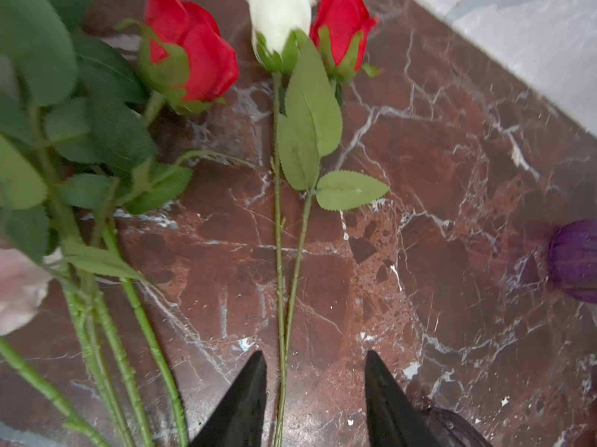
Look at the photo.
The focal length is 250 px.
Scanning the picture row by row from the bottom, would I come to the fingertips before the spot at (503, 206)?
Yes.

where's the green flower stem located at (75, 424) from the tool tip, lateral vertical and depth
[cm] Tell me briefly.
13.6 cm left, 7.3 cm down and 2.0 cm forward.

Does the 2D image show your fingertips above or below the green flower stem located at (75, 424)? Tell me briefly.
In the 2D image, the fingertips are above the green flower stem located at (75, 424).

